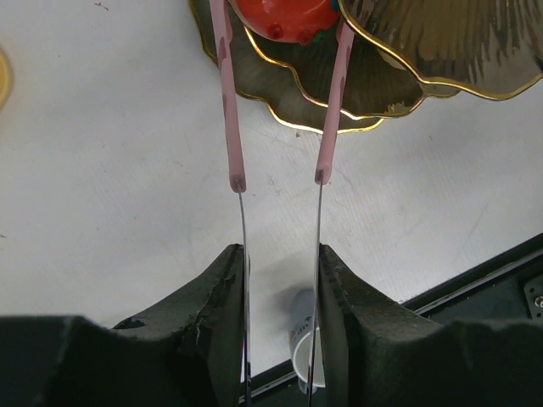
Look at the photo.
From the camera's viewpoint, is the surface at (482, 268) closer in than the surface at (27, 53)? Answer yes or no. Answer: No
Along the viewing direction, how far away is the surface at (253, 231)? Tell me briefly. Answer: Looks like 39 centimetres.
Quick one: the surface at (252, 286) or the surface at (171, 87), which is farther out from the camera? Tell me briefly. Answer: Farther: the surface at (171, 87)
Looking at this photo, what's the depth of the surface at (102, 33)? Tell me briefly. Answer: The surface at (102, 33) sits about 33 centimetres away.
If I'm looking through this camera, how far away is the surface at (109, 17)? Tell me briefly. Answer: The depth is 33 centimetres.
Distance between the surface at (252, 286) and the surface at (171, 87) please
Tell me briefly. Answer: I'd say 29 centimetres.
